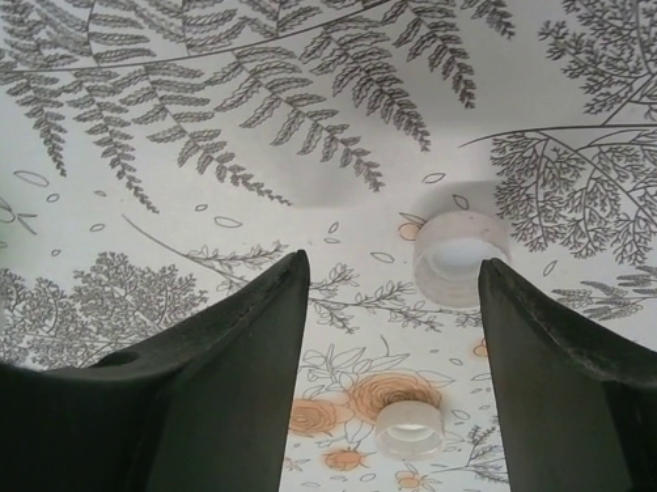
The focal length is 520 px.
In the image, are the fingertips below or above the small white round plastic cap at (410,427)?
In the image, the fingertips are above the small white round plastic cap at (410,427).
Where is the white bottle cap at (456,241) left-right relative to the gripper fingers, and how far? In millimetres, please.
19 millimetres right.
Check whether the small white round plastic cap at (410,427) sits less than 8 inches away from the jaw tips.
Yes.
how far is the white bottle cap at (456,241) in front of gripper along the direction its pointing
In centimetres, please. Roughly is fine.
About 1 centimetre.
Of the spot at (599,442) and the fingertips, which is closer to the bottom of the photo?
The spot at (599,442) is nearer the bottom of the photo than the fingertips.
